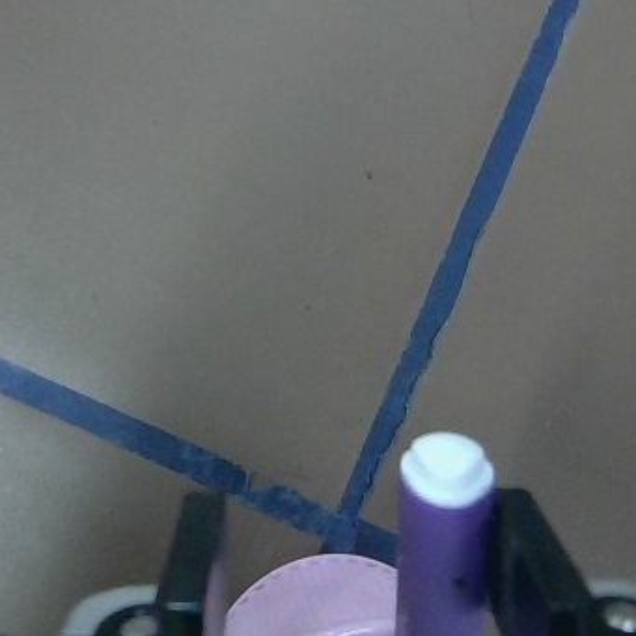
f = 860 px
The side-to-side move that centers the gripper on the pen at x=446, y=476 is 1.5 centimeters to the right.
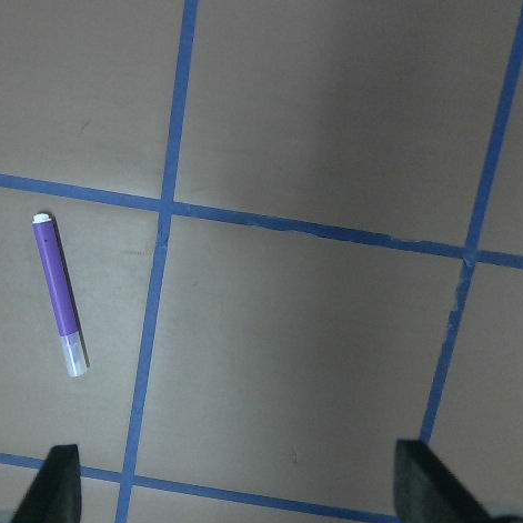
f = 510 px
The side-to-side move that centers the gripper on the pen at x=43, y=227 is 13.1 centimeters to the left.
